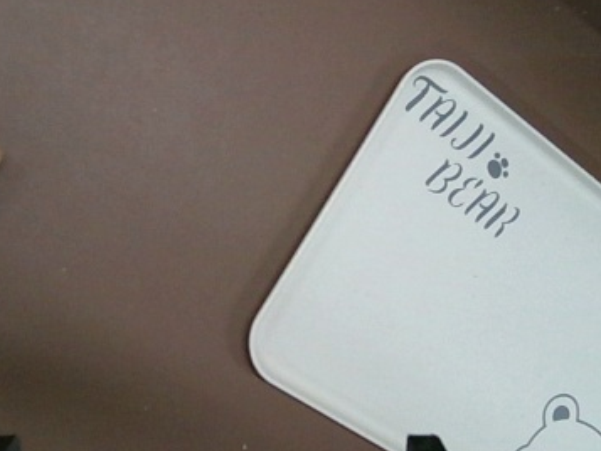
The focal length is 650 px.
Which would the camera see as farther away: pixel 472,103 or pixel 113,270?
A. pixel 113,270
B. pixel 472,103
B. pixel 472,103

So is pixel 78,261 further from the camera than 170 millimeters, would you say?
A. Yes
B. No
A. Yes

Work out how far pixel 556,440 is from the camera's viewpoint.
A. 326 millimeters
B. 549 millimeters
B. 549 millimeters

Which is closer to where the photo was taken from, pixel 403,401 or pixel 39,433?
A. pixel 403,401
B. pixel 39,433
B. pixel 39,433

